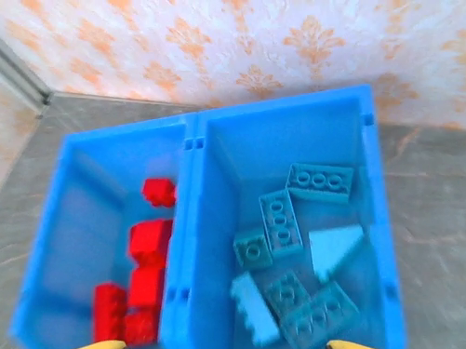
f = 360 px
* **more remote of the red lego at pixel (158, 191) and the light blue lego at pixel (251, 304):** the red lego
* **range the red lego at pixel (158, 191) to the light blue lego at pixel (251, 304):** 7 in
